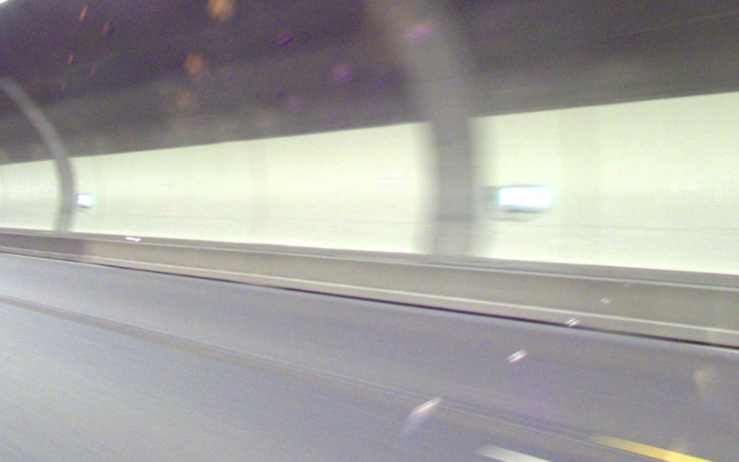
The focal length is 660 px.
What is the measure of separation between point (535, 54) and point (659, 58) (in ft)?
7.40

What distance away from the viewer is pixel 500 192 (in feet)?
45.9

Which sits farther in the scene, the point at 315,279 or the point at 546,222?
the point at 546,222

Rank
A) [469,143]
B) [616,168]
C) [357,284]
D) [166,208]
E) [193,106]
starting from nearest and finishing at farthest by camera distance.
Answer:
[357,284] < [616,168] < [469,143] < [193,106] < [166,208]

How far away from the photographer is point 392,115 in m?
15.3

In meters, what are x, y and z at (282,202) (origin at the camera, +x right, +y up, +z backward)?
(-2.43, 0.80, -18.73)

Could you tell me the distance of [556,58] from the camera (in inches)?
482

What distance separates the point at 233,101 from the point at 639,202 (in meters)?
11.4

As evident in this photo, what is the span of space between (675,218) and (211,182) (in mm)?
14019

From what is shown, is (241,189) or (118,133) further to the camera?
(118,133)

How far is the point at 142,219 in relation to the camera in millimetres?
23705

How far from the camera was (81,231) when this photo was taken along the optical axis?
87.3 feet

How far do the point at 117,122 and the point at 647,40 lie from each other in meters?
18.2

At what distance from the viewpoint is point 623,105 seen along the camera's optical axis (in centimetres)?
1189

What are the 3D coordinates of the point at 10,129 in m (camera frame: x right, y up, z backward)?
(-15.62, 4.30, -28.85)

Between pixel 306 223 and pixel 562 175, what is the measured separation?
747 centimetres

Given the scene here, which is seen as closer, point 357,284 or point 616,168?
point 357,284

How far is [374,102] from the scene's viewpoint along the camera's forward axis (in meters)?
15.5

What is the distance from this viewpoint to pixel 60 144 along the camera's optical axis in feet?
88.5

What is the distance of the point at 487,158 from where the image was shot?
14.0 m

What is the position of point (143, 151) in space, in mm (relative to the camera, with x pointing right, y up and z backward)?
(-7905, 2703, -23163)

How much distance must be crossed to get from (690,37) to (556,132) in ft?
9.94

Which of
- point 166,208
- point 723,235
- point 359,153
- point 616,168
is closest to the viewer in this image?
point 723,235
